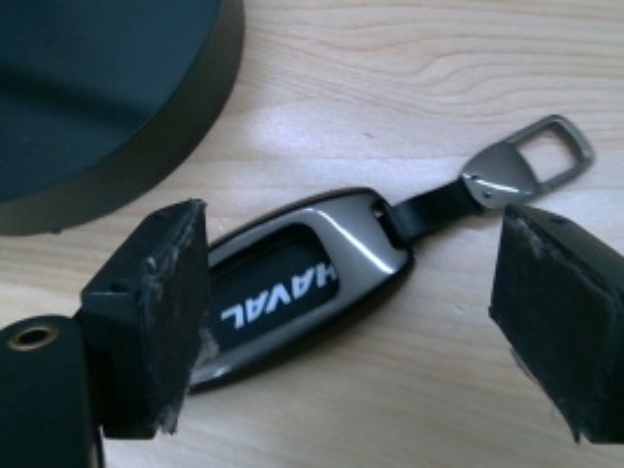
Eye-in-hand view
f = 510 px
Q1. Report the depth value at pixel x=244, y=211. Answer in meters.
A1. 0.167 meters, roughly.

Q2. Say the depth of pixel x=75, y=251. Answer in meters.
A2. Depth: 0.168 meters.

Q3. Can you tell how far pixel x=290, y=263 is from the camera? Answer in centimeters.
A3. I'd say 14.8 centimeters.

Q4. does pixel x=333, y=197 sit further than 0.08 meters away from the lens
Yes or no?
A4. yes

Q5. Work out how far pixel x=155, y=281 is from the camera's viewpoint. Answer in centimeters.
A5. I'd say 7.4 centimeters.

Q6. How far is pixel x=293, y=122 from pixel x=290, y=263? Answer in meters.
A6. I get 0.054 meters.

